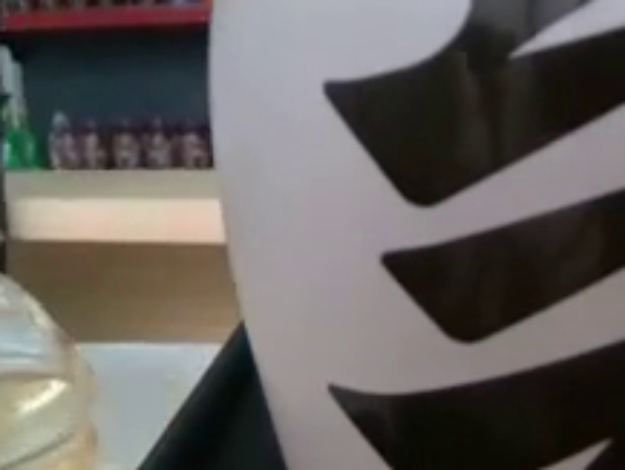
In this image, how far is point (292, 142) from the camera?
0.067 meters

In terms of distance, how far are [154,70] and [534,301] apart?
6.857ft

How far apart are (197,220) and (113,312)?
108 mm

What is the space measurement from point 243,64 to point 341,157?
1.1cm

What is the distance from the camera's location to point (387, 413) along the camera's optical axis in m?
0.069

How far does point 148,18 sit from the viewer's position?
192.5 centimetres

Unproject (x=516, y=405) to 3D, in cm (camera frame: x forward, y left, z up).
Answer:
(6.4, -1.4, -1.2)

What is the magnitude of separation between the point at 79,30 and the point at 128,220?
1659 millimetres

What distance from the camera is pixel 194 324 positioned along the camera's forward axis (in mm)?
504

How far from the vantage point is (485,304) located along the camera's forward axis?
0.203 feet

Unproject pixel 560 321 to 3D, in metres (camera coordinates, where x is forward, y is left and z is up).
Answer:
(0.061, -0.016, -0.006)

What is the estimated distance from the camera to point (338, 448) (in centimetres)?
7.4

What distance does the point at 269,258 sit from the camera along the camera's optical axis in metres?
0.073

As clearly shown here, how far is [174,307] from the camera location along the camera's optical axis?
0.501 m

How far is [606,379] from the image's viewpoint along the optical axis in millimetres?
61

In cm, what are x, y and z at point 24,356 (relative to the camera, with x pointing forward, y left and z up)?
(19.6, 5.3, -2.4)

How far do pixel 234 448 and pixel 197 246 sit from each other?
1.285 ft

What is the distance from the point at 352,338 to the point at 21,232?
39.9 cm
